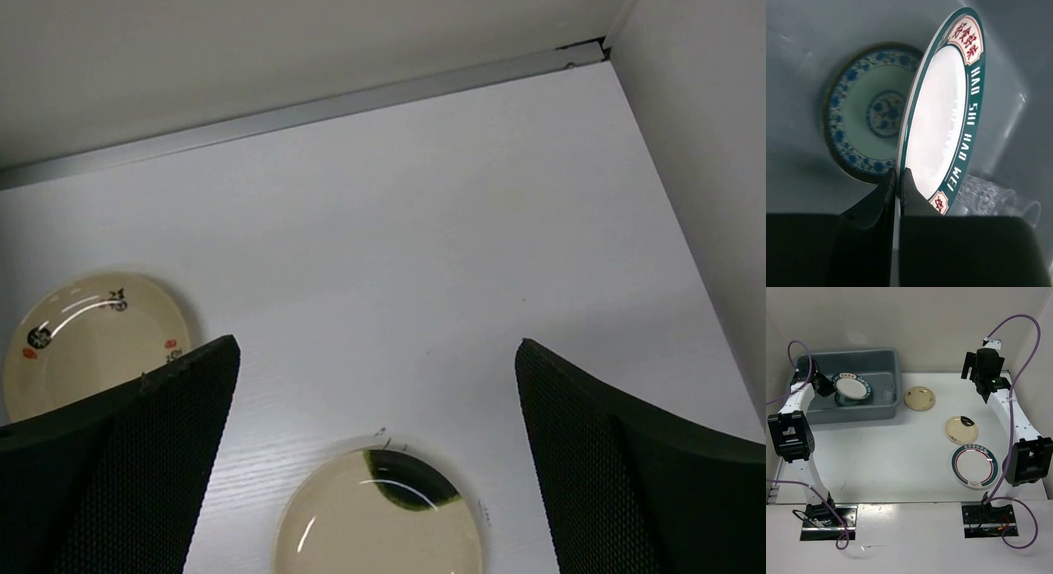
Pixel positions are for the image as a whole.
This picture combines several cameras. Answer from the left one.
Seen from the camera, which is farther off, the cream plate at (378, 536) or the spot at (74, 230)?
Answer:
The spot at (74, 230).
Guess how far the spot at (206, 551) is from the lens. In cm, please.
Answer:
37.3 centimetres.
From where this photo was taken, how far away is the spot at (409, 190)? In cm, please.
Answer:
44.5 centimetres.
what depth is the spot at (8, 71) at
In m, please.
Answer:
0.368 metres.
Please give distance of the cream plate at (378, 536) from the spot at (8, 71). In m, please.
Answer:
0.439 metres.
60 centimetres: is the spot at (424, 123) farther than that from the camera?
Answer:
No.
